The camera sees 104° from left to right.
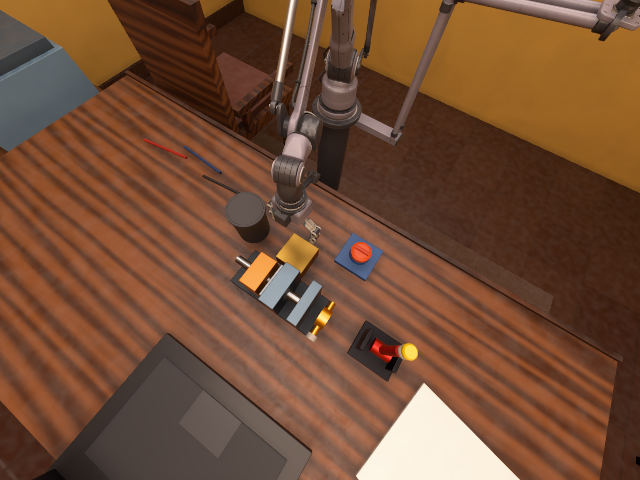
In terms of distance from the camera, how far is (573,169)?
1.96 m

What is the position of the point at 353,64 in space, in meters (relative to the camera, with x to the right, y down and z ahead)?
(0.092, -0.484, 0.689)

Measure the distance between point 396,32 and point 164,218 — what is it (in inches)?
89.13

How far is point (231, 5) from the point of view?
244.6 centimetres

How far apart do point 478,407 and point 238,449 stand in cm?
58.7

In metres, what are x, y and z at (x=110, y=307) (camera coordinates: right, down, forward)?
(-0.573, 0.185, 0.683)

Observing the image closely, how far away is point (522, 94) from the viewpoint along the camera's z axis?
1838mm

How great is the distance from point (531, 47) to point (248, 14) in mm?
2560

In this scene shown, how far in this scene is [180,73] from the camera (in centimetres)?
107.1

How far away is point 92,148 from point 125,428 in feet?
2.94

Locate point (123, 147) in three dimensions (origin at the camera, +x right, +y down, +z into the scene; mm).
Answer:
(-704, -331, 895)

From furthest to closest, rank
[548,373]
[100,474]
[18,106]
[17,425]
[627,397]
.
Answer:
[627,397] > [17,425] > [18,106] > [548,373] > [100,474]

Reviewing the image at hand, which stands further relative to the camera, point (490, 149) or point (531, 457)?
point (490, 149)

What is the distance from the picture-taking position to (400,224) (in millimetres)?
1696

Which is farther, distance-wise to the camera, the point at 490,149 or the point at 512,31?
the point at 490,149

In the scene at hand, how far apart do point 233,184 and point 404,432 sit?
0.86 metres

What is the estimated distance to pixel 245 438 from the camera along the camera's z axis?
1.859 feet

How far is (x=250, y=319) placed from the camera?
2.254ft

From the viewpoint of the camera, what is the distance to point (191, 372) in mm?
616

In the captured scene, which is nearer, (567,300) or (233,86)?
(233,86)

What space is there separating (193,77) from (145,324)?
977 millimetres

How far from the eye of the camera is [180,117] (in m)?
0.96

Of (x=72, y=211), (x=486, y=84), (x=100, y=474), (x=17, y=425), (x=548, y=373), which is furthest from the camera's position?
(x=486, y=84)
